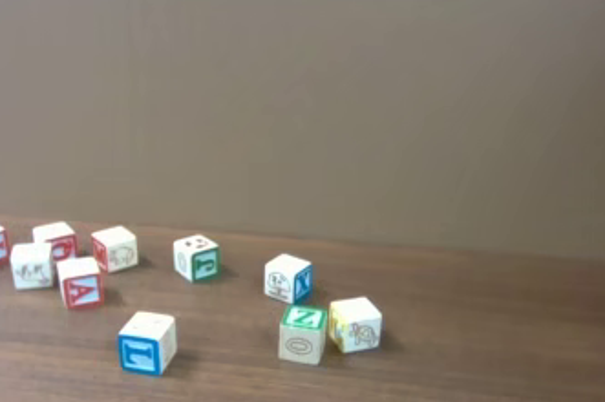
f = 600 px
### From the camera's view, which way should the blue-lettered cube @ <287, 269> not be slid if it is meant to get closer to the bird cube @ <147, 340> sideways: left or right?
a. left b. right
b.

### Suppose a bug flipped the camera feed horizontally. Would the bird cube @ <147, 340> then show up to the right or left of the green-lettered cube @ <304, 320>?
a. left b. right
b.

